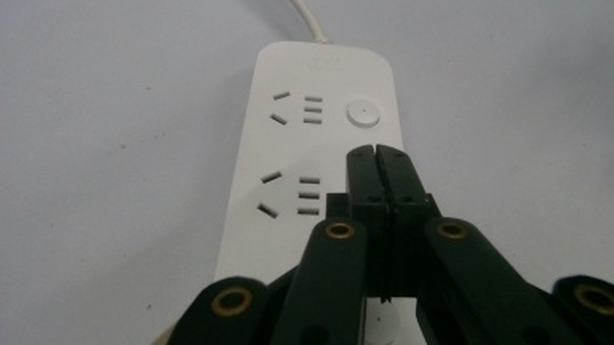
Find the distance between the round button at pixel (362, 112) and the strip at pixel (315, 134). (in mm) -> Roughly 24 mm in a straight line.
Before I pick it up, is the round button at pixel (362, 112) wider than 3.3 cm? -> no
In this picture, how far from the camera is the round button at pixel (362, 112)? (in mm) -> It's roughly 152 mm from the lens.
